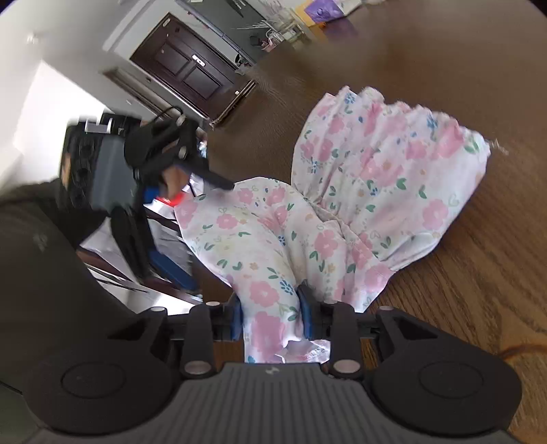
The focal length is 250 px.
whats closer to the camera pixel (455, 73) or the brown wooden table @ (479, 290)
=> the brown wooden table @ (479, 290)
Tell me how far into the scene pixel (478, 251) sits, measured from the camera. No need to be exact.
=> 110 millimetres
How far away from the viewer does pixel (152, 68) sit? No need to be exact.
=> 3438 millimetres
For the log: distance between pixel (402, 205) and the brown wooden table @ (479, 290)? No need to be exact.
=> 70 millimetres
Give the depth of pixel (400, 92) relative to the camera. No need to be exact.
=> 213 millimetres
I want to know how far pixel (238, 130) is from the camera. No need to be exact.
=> 491 millimetres
